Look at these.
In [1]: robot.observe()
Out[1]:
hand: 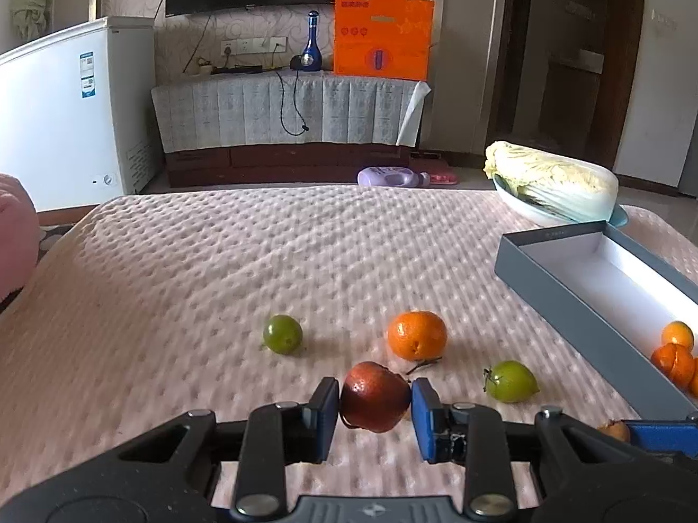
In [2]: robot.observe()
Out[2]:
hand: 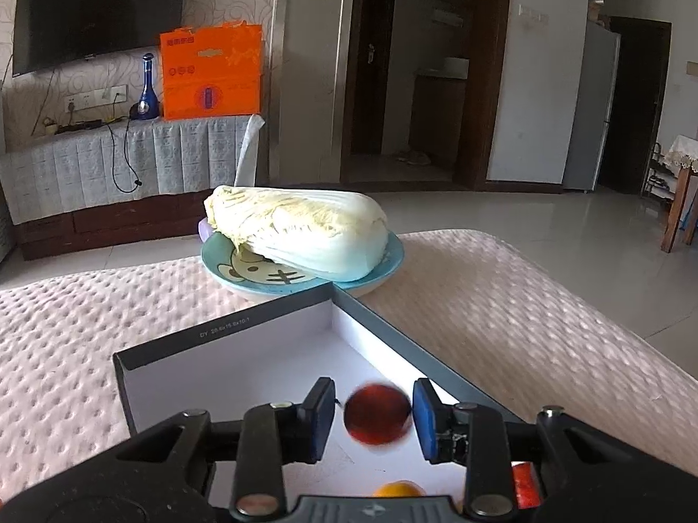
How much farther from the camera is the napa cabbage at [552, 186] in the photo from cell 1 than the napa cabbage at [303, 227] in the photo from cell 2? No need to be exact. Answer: 127mm
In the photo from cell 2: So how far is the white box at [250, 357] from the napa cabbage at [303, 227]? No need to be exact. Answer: 134mm
